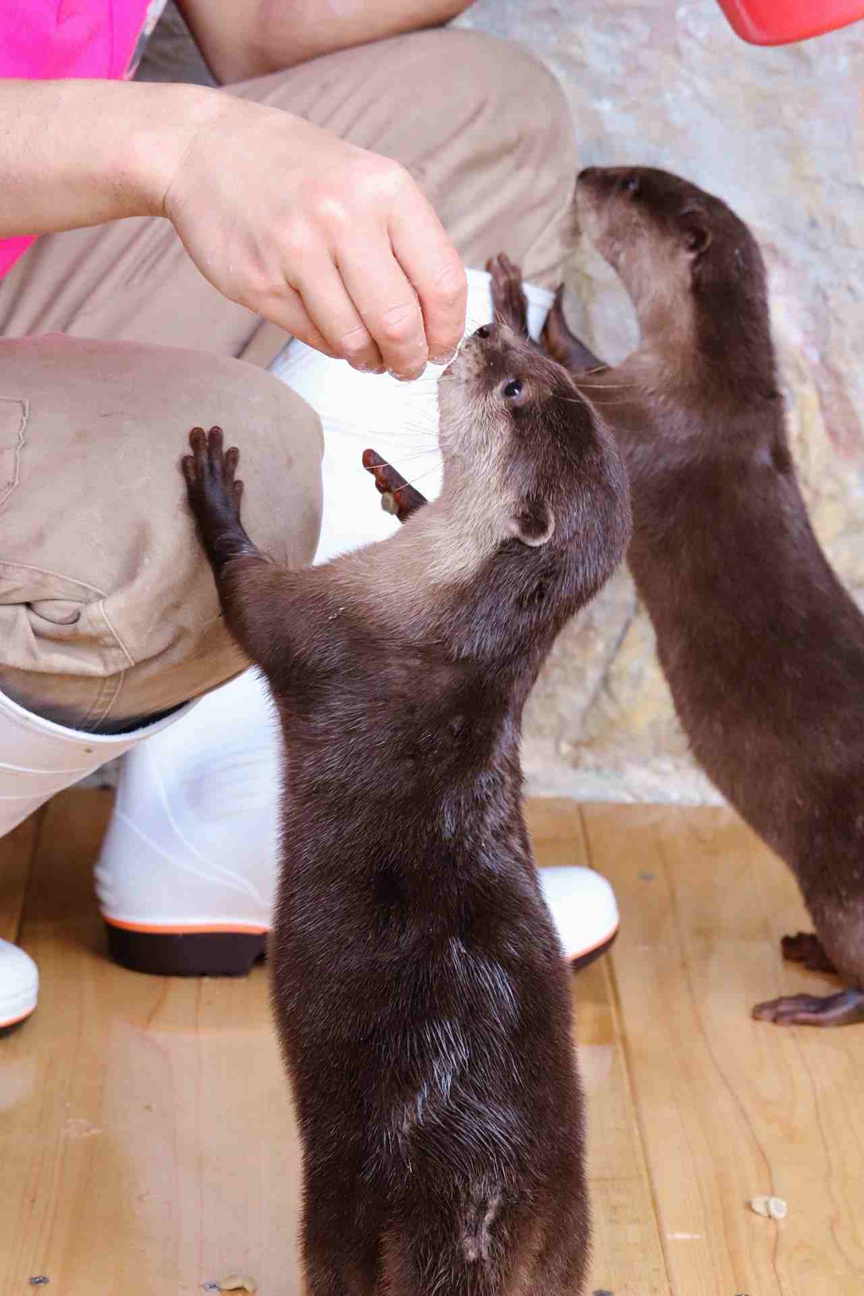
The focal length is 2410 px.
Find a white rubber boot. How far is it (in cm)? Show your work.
Pixel: (231, 732)
Opposite edges: (184, 971), (469, 271)
Size in the image = √((469 − 184)² + (971 − 271)²) = 756 px
True size ≈ 38.0 cm
Distance from the camera = focal length × true size ÷ size in the image = 2410 × 38.0 ÷ 756 = 121.1 cm
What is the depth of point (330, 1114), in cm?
90.9
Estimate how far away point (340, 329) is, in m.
0.86
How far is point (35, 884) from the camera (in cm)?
128.5
